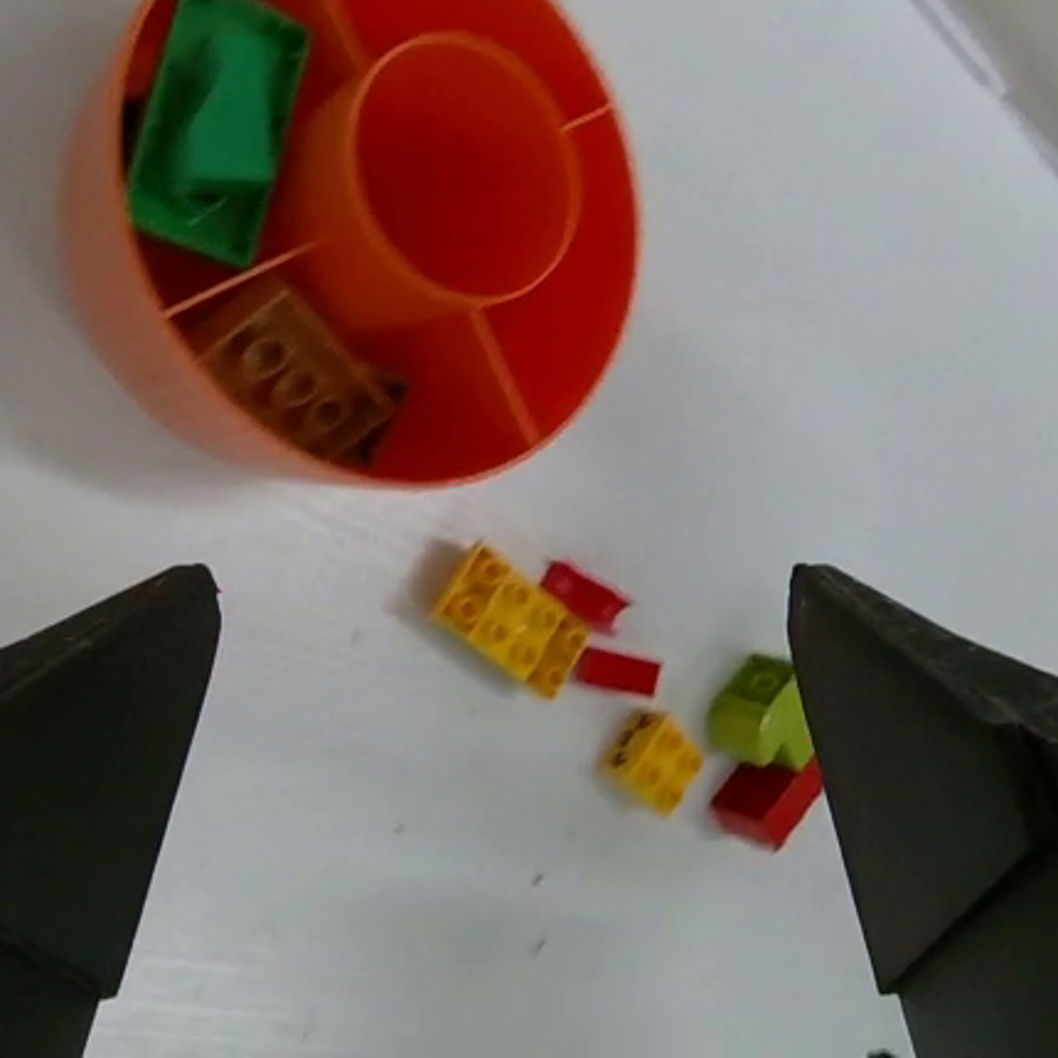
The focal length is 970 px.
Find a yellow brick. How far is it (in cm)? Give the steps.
Position in the image: (650, 761)
Edge pixels: (631, 793), (678, 724)
Size in the image = sqrt((678 - 631)**2 + (793 - 724)**2) = 83 px
Real size ~ 3.4 cm
Distance from the camera = focal length * real size / size in the image = 970 * 3.4 / 83 = 39.7 cm
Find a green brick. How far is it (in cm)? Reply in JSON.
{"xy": [217, 116], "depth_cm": 20.8}
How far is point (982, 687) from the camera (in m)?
0.092
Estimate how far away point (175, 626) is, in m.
0.136
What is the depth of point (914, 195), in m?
0.529
